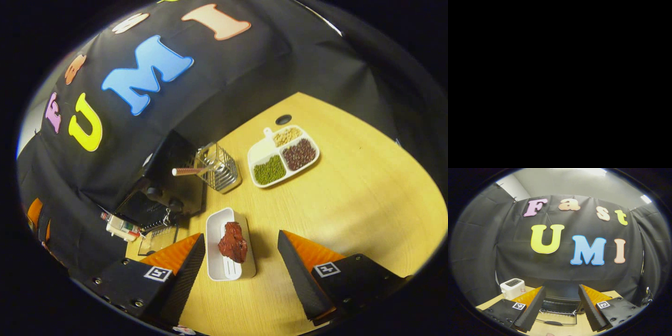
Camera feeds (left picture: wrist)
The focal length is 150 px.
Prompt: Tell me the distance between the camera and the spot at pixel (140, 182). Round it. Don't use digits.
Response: Thirty centimetres.

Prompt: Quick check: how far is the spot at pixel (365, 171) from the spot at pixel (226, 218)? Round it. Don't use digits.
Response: Twenty-eight centimetres.

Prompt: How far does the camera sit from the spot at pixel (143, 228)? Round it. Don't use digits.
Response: Forty-four centimetres.

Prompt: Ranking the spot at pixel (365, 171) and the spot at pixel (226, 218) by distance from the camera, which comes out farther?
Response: The spot at pixel (226, 218).

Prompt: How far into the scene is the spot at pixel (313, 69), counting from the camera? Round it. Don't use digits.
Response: Thirty-seven centimetres.

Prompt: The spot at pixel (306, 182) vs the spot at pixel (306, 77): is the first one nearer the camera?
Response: Yes.

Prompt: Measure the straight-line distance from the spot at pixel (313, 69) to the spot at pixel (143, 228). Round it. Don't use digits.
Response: Ninety-three centimetres.

